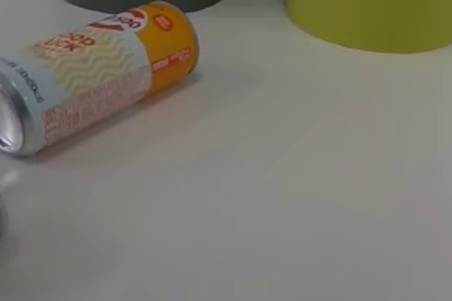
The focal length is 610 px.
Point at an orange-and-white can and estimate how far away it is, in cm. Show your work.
Pixel: (50, 91)
Edges: (65, 33), (105, 117)
Apparent size = √((105 − 65)² + (117 − 33)²) = 93 px
Real size ≈ 5.2 cm
Distance from the camera = focal length × real size / apparent size = 610 × 5.2 / 93 = 34.1 cm
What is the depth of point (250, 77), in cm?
43.5
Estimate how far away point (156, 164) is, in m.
0.339
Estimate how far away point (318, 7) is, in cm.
48.8
